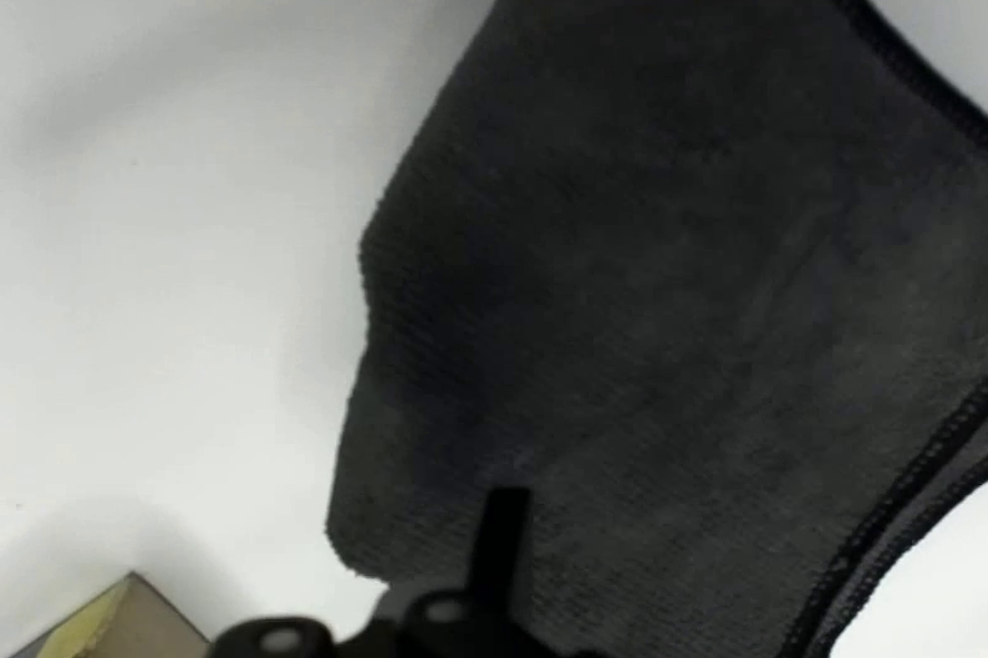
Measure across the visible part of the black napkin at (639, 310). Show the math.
True size ≈ 15.3 cm
Opposite edges: (433, 110), (896, 558)
Size in pixels = sqrt((896 - 433)^2 + (558 - 110)^2) = 644 px
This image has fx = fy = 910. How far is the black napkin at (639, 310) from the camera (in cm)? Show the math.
Depth = focal length * true size / size in pixels = 910 * 15.3 / 644 = 21.6 cm
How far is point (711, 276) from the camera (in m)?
0.201
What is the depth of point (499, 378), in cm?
19.8
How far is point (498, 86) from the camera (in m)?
0.186
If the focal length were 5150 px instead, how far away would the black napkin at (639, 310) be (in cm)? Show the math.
Depth = focal length * true size / size in pixels = 5150 * 15.3 / 644 = 122.4 cm
